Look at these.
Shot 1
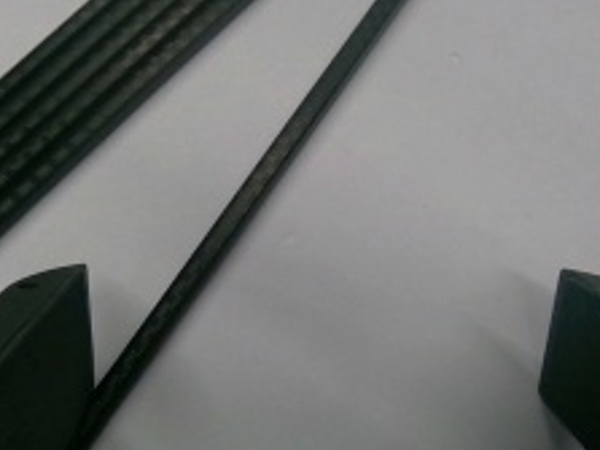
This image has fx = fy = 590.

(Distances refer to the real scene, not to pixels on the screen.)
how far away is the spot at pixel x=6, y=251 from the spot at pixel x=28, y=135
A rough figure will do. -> 1 inch.
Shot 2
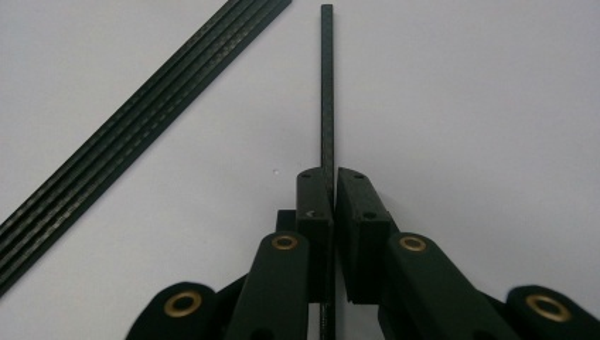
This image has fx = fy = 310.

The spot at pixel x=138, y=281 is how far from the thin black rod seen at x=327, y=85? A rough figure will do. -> 4 inches.
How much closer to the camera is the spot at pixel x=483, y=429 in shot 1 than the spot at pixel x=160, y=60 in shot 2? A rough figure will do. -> 2 inches.
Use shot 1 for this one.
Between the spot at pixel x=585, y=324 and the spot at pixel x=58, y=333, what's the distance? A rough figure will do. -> 3 inches.
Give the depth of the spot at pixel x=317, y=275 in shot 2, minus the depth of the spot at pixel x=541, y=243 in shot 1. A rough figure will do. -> -2 inches.
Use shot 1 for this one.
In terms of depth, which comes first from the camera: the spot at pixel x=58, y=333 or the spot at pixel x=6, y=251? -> The spot at pixel x=58, y=333.
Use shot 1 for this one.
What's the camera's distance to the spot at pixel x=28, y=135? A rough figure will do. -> 5 inches.
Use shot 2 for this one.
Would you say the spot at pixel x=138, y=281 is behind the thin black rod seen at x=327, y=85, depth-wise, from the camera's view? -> No.
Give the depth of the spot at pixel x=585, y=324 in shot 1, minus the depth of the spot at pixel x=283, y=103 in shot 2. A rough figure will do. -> -2 inches.
